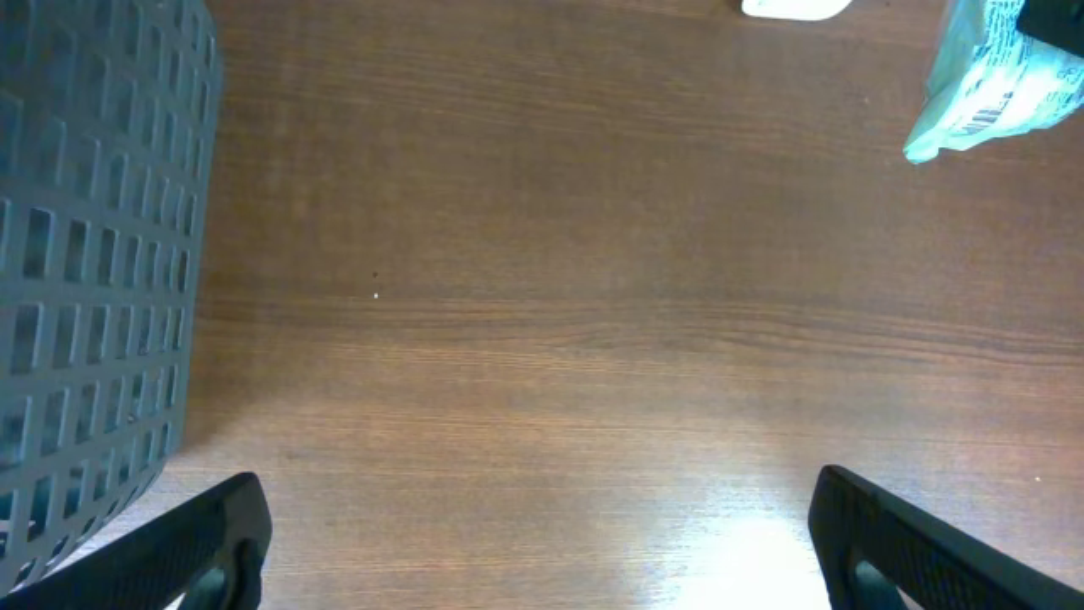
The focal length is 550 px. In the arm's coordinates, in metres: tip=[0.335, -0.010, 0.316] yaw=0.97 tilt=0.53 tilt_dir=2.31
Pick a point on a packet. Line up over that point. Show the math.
Packet: pixel (993, 85)
Spot straight below the gripper: (485, 374)
Error right in the image ≈ 0.219 m
Error up in the image ≈ 0.144 m
Image right, in the arm's axes = (cos(yaw), sin(yaw)) = (cos(0.97), sin(0.97)) = (0.565, 0.825)
Image up, in the arm's axes = (-sin(yaw), cos(yaw)) = (-0.825, 0.565)
Move = error right · image right + error up · image up = 0.219 · (0.565, 0.825) + 0.144 · (-0.825, 0.565) = (0.005, 0.262) m
New position = tip + move = (0.335, -0.010) + (0.005, 0.262) = (0.340, 0.252) m
Length of the move = √(0.005² + 0.262²) = 0.262 m
Lined up before the move (within 0.02 m)? 0.262 ≥ 0.02, so no
